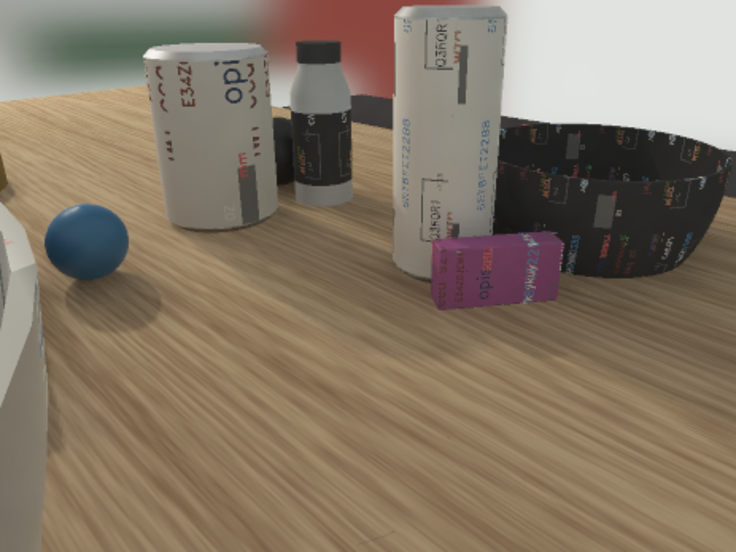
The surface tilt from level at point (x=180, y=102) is 90 degrees.
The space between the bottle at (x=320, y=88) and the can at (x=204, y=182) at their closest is 0.017 meters.
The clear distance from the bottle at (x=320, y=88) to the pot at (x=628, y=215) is 0.094 meters.
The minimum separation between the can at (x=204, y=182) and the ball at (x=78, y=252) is 0.048 meters.
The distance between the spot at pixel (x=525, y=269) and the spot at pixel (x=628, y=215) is 0.058 meters.
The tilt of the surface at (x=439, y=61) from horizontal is 90 degrees.
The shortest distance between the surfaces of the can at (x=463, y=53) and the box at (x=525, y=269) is 0.008 meters.
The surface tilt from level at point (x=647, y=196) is 88 degrees.
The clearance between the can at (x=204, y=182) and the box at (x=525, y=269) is 0.140 meters.
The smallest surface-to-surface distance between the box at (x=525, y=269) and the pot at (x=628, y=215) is 0.012 meters.
